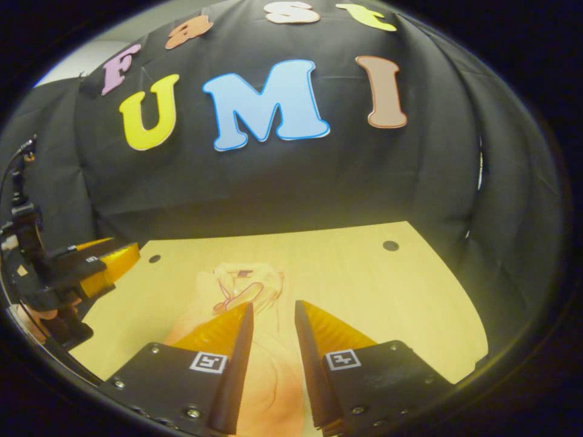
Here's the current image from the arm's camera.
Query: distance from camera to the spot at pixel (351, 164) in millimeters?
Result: roughly 667 millimeters
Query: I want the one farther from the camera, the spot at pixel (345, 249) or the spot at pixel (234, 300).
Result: the spot at pixel (345, 249)
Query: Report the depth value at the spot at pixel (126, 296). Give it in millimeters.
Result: roughly 455 millimeters
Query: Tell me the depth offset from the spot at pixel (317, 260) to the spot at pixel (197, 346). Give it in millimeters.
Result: roughly -510 millimeters
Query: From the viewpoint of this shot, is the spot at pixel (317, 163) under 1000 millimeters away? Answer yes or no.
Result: yes
